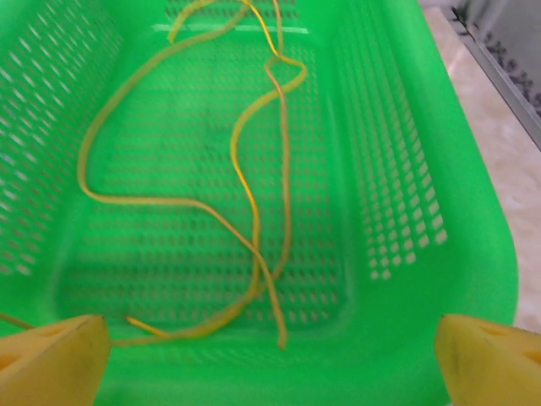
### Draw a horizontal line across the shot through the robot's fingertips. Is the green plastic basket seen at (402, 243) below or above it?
above

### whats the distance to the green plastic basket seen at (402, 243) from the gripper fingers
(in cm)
10.3 cm

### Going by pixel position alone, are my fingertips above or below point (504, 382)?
above

